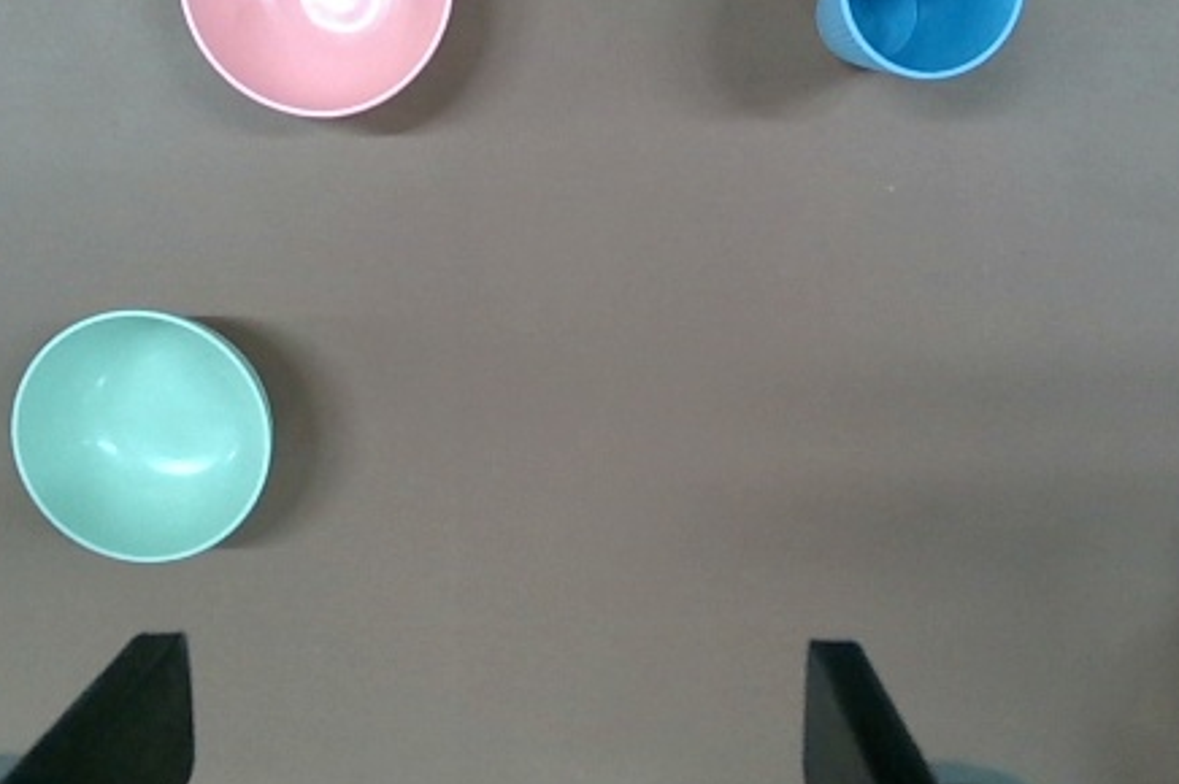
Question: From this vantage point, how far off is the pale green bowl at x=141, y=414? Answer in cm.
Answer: Roughly 58.9 cm from the viewpoint.

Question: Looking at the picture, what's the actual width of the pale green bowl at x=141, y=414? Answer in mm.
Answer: 134 mm

